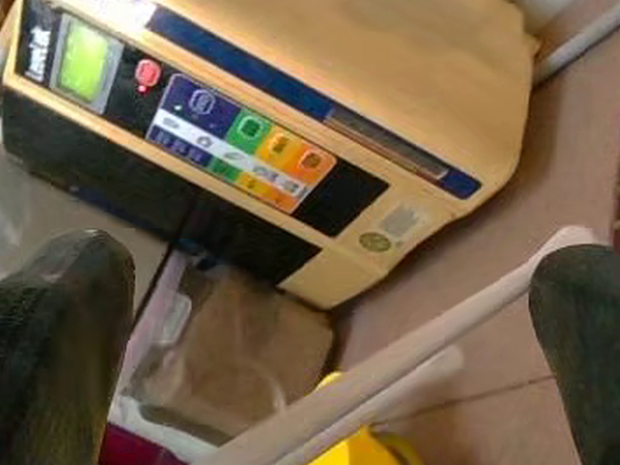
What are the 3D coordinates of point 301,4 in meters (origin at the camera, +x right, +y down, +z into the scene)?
(-0.005, -0.111, 0.339)

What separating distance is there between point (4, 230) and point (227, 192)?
177 mm

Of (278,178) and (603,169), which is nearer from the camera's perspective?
(603,169)

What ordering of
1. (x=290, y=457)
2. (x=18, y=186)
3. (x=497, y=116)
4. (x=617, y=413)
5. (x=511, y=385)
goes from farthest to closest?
(x=18, y=186) → (x=497, y=116) → (x=511, y=385) → (x=290, y=457) → (x=617, y=413)

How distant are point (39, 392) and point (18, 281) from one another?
0.054 ft

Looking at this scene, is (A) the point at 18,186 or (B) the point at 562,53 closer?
(B) the point at 562,53

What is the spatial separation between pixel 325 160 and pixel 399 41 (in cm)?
7.2

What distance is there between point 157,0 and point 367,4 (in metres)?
0.11

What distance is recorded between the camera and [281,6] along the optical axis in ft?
1.09

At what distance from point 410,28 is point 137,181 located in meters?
0.20

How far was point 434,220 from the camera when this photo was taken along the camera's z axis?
38.9cm

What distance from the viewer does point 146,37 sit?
0.34 m

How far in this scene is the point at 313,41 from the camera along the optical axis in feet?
1.09

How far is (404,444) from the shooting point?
31.4 cm

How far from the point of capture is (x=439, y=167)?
14.08 inches

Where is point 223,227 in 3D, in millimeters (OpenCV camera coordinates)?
(-59, -4, 469)

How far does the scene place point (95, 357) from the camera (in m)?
0.09

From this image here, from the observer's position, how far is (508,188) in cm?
39.9

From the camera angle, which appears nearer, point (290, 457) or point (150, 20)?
point (290, 457)

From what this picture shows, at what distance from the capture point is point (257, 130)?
37.2 cm

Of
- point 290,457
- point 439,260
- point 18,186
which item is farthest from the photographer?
point 18,186

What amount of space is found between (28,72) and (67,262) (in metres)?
0.35

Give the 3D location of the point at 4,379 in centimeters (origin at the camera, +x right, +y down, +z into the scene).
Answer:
(-2.8, 1.4, 6.3)
